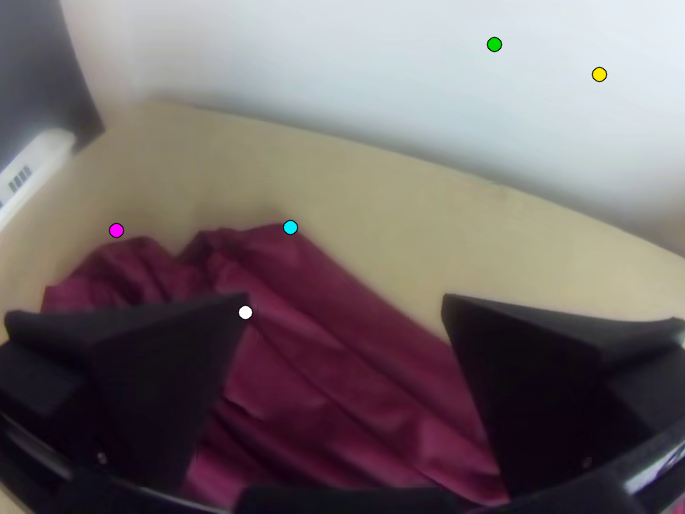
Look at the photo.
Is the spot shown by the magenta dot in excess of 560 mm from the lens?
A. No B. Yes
A
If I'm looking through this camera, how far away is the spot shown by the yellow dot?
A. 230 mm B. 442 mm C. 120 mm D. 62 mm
A
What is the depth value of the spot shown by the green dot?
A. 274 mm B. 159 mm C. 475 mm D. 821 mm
A
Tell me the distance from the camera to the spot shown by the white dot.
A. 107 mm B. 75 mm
A
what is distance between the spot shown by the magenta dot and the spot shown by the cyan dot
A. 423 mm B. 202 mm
B
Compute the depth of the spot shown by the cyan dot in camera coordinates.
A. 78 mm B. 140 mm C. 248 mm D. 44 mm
C
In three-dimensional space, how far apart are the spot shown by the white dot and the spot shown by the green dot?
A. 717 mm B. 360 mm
B
